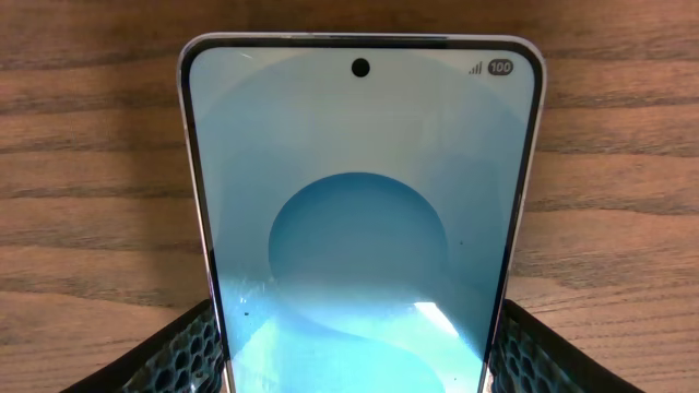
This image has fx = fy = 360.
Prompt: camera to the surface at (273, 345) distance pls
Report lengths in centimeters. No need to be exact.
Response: I'd say 9cm.

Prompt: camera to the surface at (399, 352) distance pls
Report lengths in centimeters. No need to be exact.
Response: I'd say 9cm.

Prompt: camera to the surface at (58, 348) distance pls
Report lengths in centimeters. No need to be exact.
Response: I'd say 10cm.

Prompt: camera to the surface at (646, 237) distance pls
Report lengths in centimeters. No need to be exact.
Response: I'd say 9cm.

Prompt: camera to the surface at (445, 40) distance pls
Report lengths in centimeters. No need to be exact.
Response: I'd say 6cm.

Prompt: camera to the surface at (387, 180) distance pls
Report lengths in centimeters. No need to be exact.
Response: I'd say 7cm.

